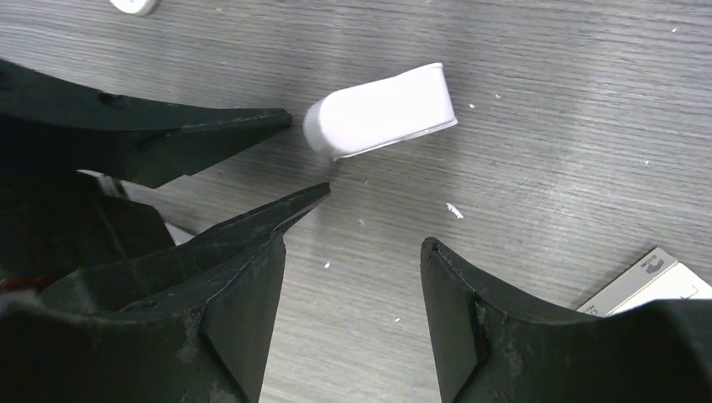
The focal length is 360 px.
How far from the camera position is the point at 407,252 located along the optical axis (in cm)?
19.2

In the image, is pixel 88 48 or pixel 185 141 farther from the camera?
pixel 88 48

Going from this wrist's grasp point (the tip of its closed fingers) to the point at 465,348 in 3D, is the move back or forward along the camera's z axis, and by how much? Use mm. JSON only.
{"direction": "back", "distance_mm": 62}

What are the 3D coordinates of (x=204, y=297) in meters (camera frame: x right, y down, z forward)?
(-0.035, 0.021, 0.082)

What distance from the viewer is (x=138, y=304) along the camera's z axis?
3.01 inches

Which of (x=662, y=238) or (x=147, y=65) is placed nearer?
(x=662, y=238)

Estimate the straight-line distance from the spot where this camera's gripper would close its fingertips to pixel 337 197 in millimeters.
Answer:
49

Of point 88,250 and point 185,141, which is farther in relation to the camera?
point 185,141

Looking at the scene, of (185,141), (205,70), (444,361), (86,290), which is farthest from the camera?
(205,70)

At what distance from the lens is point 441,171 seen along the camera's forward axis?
0.178 meters

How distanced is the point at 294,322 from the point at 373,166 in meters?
0.107

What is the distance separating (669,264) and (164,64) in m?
0.264

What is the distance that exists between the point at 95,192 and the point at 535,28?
189 millimetres

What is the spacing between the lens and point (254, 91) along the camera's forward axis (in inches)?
7.52

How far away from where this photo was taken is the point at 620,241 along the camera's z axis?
0.546 feet

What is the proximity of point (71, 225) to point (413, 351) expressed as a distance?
170 mm

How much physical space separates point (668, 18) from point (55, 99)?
0.726ft

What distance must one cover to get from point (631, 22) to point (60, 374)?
0.203 meters

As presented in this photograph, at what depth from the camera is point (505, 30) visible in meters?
0.158

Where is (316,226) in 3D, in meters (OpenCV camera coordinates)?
(-0.023, 0.013, 0.201)

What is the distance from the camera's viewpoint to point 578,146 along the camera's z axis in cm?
16.1

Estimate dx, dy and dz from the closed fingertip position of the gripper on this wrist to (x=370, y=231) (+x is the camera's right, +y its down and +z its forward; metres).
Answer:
(0.010, -0.002, 0.044)

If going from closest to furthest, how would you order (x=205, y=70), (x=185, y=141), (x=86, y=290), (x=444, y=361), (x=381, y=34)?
(x=86, y=290) < (x=444, y=361) < (x=185, y=141) < (x=381, y=34) < (x=205, y=70)

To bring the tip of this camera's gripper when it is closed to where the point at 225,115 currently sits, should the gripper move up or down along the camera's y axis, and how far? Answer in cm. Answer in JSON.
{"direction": "up", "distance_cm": 5.4}

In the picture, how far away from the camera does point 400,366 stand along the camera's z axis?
0.209m

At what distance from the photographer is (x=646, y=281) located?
0.507 ft

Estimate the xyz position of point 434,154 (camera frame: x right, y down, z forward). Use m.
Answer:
(0.037, -0.024, 0.177)
